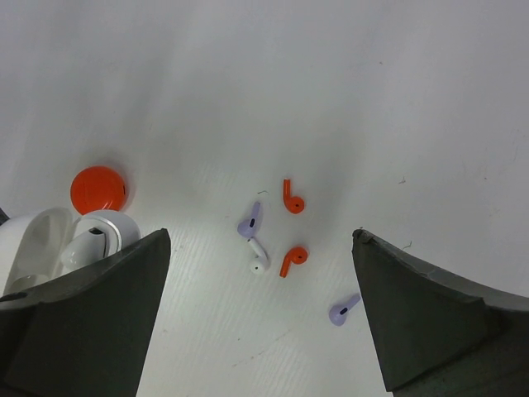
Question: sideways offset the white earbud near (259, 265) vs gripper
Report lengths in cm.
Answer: Left: 0.2 centimetres.

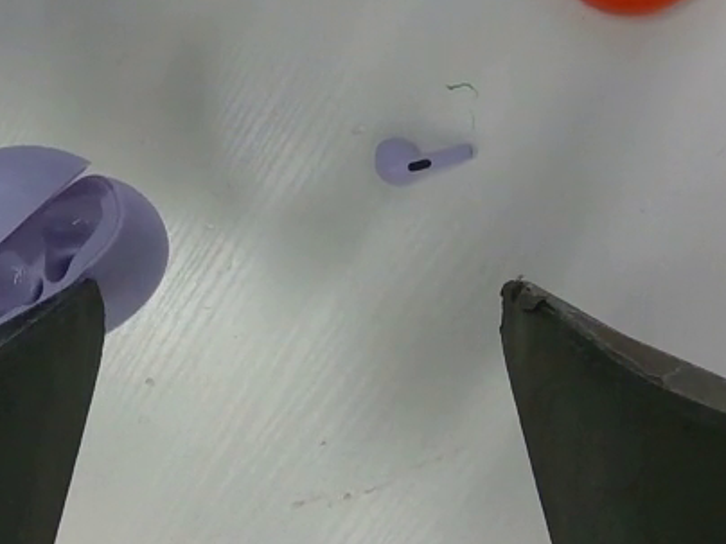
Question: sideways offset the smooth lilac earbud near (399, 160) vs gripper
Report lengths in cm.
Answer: Right: 3.3 centimetres.

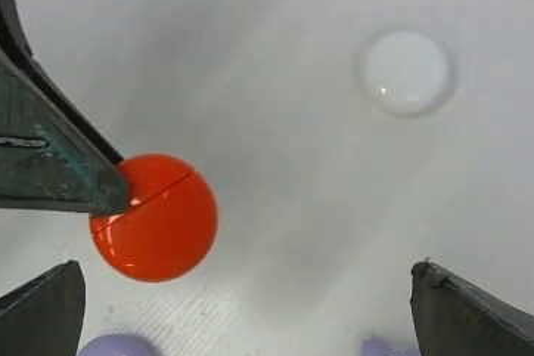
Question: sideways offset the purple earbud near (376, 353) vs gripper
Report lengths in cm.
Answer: Right: 6.5 centimetres.

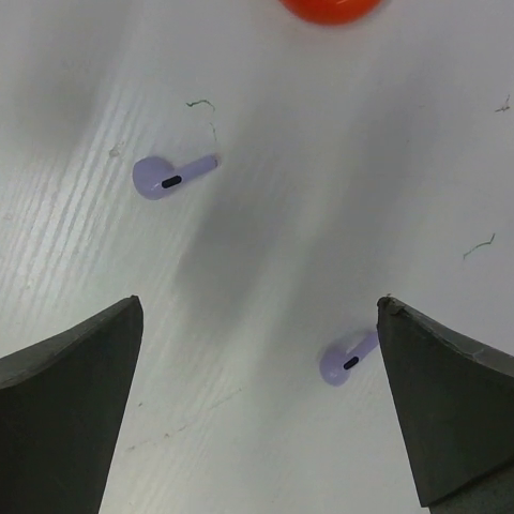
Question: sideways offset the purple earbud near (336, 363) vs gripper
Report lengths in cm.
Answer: Right: 3.4 centimetres.

